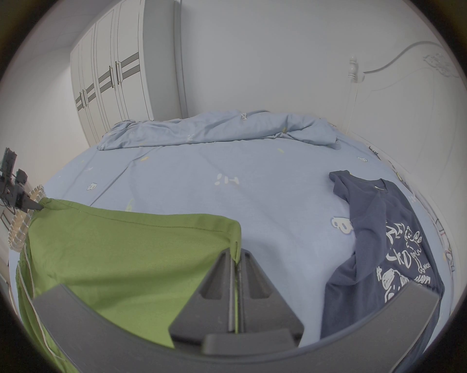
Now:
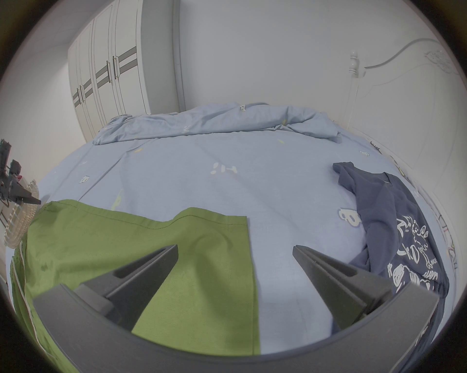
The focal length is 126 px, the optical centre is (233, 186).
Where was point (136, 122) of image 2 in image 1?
[140, 129]
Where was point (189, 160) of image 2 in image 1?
[194, 170]
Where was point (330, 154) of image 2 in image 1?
[328, 162]
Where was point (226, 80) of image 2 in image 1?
[227, 85]
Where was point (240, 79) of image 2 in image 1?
[241, 84]
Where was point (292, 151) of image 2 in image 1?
[291, 160]
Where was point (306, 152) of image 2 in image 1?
[304, 161]
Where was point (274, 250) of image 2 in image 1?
[271, 255]
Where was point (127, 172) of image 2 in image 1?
[135, 181]
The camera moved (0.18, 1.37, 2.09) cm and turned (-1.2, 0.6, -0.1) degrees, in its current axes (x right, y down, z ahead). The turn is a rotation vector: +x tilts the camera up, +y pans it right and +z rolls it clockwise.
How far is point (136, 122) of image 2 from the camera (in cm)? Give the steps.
Match in image 1: (140, 129)
Lens distortion: too large to triangulate
Depth by eye ~ 50.3 cm
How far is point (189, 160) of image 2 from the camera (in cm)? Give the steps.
Match in image 1: (194, 170)
Lens distortion: small
Corrected for the turn = (194, 170) rotated by (1.2, -0.6, 0.1) degrees = (192, 167)
Shift in y = 167 - 160 = 7 px, too small to triangulate
Depth by eye ~ 26.1 cm
